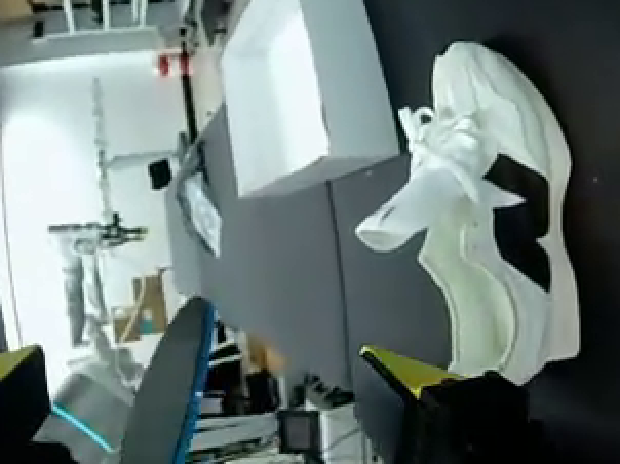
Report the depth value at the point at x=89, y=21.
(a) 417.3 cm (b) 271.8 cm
a
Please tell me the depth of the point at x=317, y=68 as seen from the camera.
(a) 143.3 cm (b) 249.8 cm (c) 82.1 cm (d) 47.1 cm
d
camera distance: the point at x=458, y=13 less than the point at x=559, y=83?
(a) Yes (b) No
b
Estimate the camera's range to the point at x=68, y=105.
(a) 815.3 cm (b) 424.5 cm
b
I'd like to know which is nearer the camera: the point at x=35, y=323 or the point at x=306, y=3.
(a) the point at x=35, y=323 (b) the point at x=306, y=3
b
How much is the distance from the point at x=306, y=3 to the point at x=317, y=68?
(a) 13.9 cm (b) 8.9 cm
b
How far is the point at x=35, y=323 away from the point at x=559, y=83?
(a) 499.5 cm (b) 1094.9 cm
a
